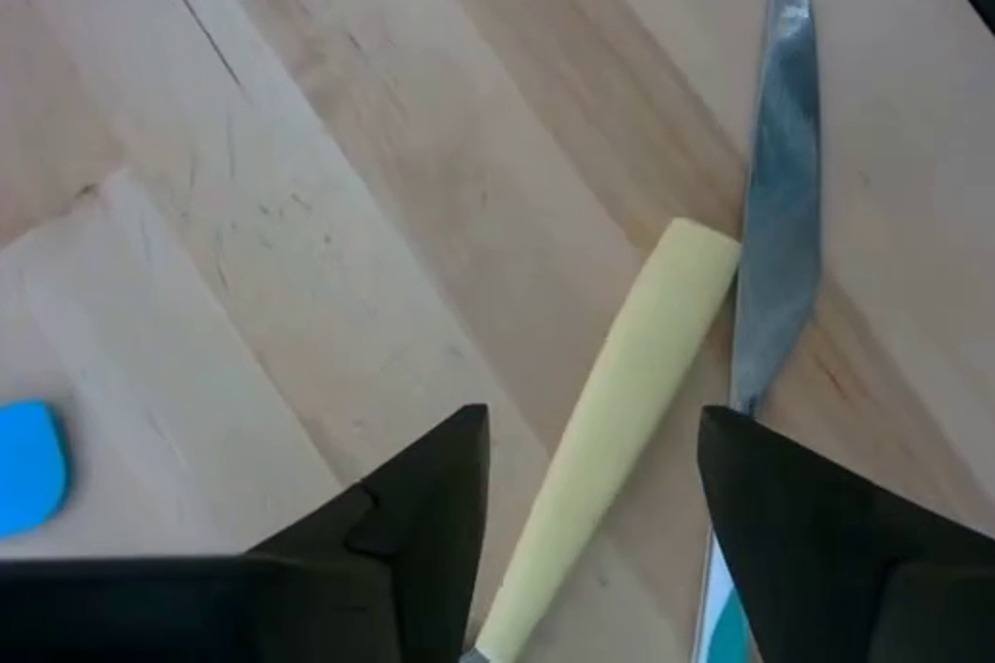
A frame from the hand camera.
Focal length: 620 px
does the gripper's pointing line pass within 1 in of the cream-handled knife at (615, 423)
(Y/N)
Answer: Y
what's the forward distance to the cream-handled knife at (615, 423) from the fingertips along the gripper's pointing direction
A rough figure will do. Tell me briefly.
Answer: That'd be 1 in.
